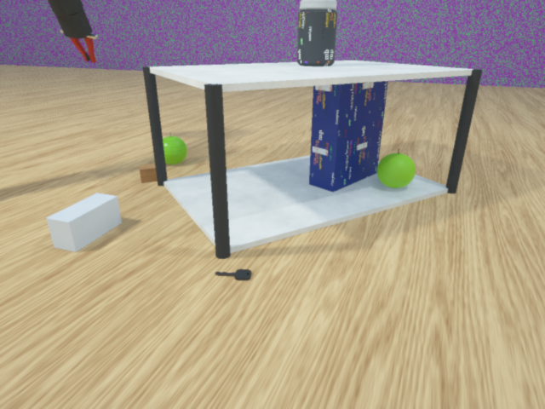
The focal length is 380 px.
Q: For this image, is the camera closer to the point at x=331, y=179 or not, when compared with the block at x=84, y=221? Write 1 for yes and 0 for no.
A: 0
Q: For this image, is the camera closer to the jar at x=317, y=32 or not, when compared with the key at x=237, y=274? Write 1 for yes and 0 for no.
A: 0
Q: For this image, is the camera closer to the point at x=286, y=192 or not, when compared with the point at x=445, y=96? Write 1 for yes and 0 for no.
A: 1
